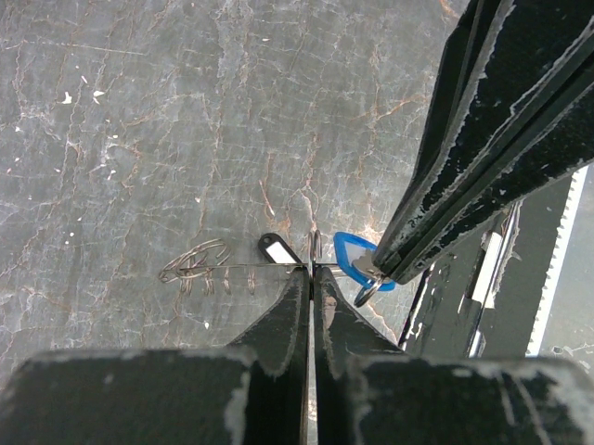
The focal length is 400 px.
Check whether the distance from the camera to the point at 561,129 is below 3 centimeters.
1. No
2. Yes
1. No
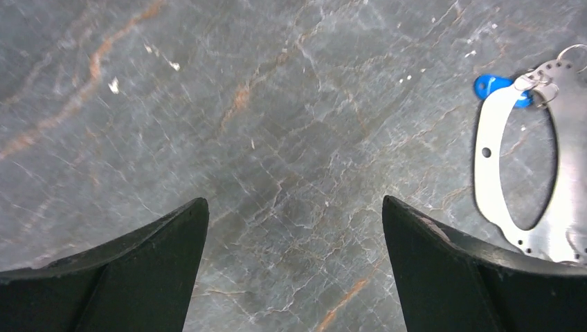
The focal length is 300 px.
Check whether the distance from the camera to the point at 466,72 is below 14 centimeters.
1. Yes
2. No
2. No
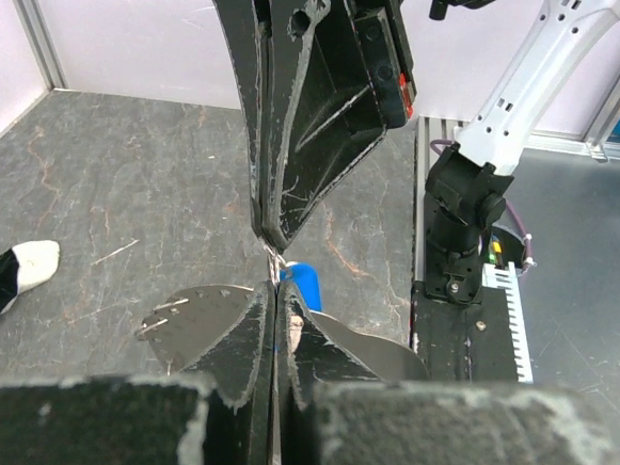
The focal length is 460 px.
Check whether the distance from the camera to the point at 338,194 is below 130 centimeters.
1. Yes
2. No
1. Yes
